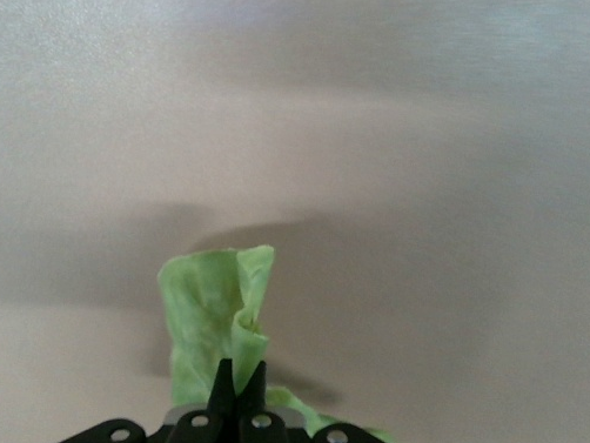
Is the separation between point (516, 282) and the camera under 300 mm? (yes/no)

yes

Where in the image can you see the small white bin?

The camera can't see the small white bin from here.

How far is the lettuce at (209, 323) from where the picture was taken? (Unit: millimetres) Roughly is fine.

~163 mm

